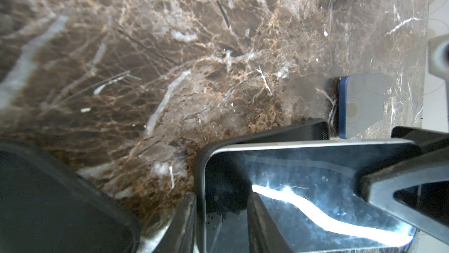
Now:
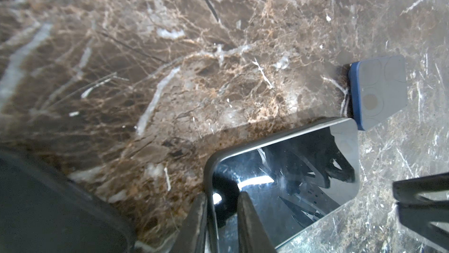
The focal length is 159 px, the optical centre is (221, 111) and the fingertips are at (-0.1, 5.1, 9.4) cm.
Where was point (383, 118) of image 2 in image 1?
[361, 128]
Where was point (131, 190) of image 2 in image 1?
[137, 187]
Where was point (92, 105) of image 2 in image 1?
[104, 102]
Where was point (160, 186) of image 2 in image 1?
[165, 184]
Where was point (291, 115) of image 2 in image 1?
[286, 122]
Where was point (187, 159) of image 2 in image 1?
[191, 159]
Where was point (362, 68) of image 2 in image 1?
[350, 82]
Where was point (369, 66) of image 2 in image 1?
[355, 81]
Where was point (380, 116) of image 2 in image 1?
[358, 124]
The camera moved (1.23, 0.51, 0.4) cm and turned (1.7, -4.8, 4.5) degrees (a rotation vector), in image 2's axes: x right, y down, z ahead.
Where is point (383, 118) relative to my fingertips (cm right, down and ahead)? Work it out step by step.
Same point in image 1: (361, 128)
Lens distortion: small
With the camera's turn undone = (361, 128) rotated by (-1.7, 4.8, -4.5) degrees = (388, 122)
Parallax in x = 388 − 383 = 5 px, too small to triangulate
Estimated depth ≈ 19.2 cm
Right of the camera = (x − centre x) × depth / focal length = (383 − 221) × 19.2 / 159 = 19.6 cm
Down from the camera = (y − centre y) × depth / focal length = (118 − 111) × 19.2 / 159 = 0.8 cm
From the fingertips = (right, down, depth) − fingertips = (19.6, 0.8, 19.2) − (-0.1, 5.1, 9.4) = (19.7, -4.3, 9.8) cm
Between the fingers? no
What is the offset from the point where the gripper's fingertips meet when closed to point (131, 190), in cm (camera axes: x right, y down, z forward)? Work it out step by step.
Same point in image 1: (137, 187)
Lens distortion: small
With the camera's turn undone = (137, 187) rotated by (-1.7, 4.8, -4.5) degrees = (158, 196)
Parallax in x = 158 − 131 = 27 px
Pixels from centre = 158 − 221 = -63 px
Depth = (focal length × move right − pixels from centre × move ahead) / parallax = (159 × 1.23 − (-63) × 0.4) / 27 = (195.57 − (-25.2)) / 27 = 220.77 / 27 = 8.2 cm
Right of the camera ≈ -4.7 cm
Down from the camera ≈ 3.8 cm
From the fingertips = (right, down, depth) − fingertips = (-4.7, 3.8, 8.2) − (-0.1, 5.1, 9.4) = (-4.6, -1.3, -1.2) cm
Between the fingers? maybe
